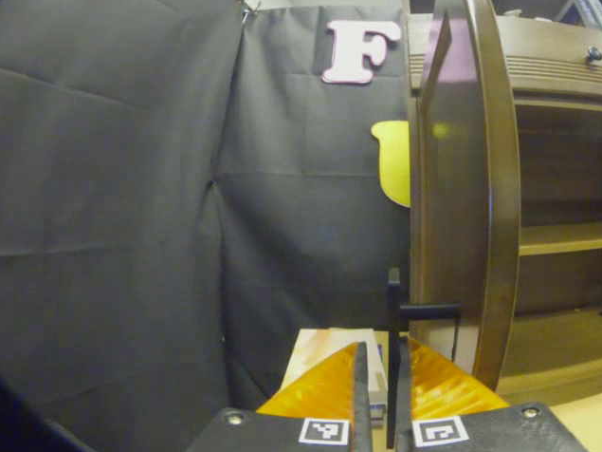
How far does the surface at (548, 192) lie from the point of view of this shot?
Roughly 55.0 centimeters
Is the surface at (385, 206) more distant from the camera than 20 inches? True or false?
True
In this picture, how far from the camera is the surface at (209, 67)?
Roughly 91.2 centimeters
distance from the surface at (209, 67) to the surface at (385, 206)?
Roughly 83.2 centimeters
